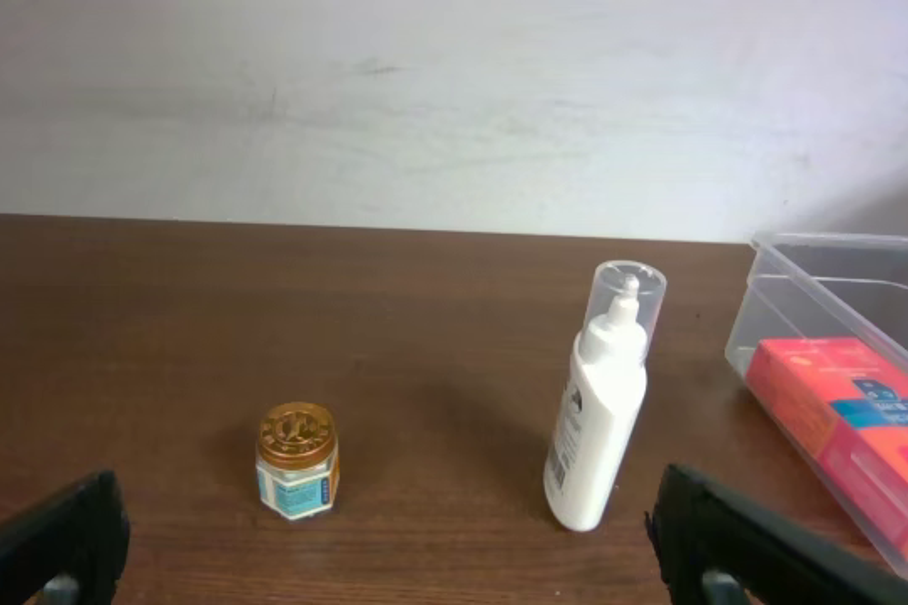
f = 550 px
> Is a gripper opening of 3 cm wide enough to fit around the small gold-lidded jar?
No
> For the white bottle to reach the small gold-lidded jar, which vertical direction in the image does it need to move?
Down
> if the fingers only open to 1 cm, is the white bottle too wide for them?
Yes
